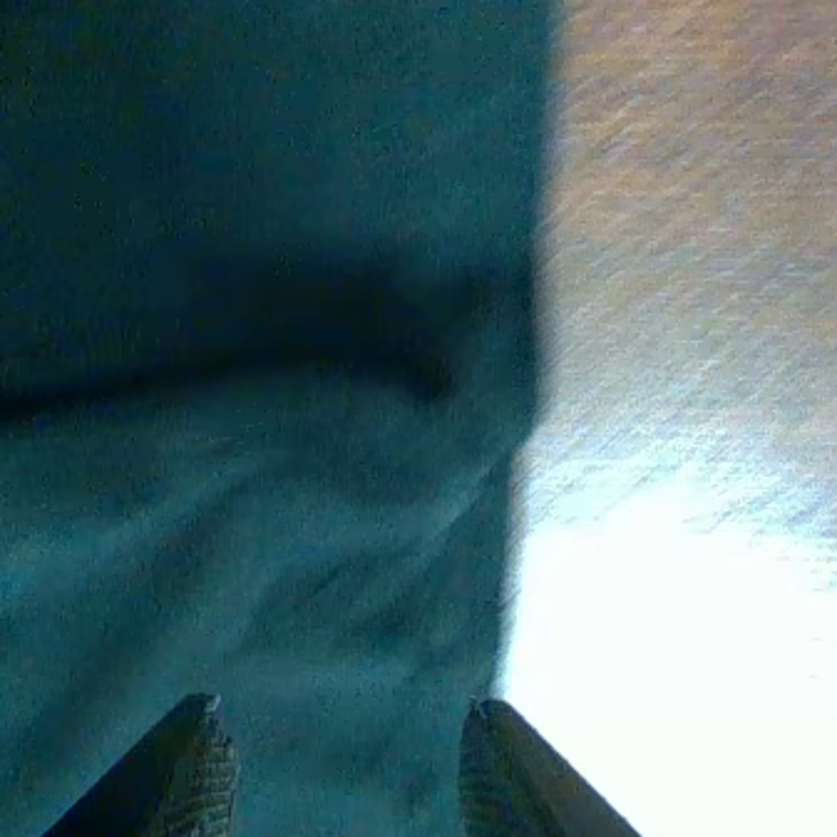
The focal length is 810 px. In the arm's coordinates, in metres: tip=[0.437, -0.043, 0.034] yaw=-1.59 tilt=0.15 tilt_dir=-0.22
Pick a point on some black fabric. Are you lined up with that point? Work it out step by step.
Black fabric: at (45, 276)
Where the gripper would land: (338, 572)
Gap right in the image ≈ -0.046 m
Gap up in the image ≈ 0.049 m
Image right, in the arm's axes = (cos(yaw), sin(yaw)) = (cos(-1.59), sin(-1.59)) = (-0.019, -1.000)
Image up, in the arm's axes = (-sin(yaw), cos(yaw)) = (1.000, -0.019)
Move = gap right × image right + gap up × image up = -0.046 × (-0.019, -1.000) + 0.049 × (1.000, -0.019) = (0.050, 0.045) m
Target = tip + move = (0.437, -0.043) + (0.050, 0.045) = (0.487, 0.002) m
Distance to move = √(0.050² + 0.045²) = 0.067 m
Lined up (within 0.02 m)? 0.067 ≥ 0.02, so no
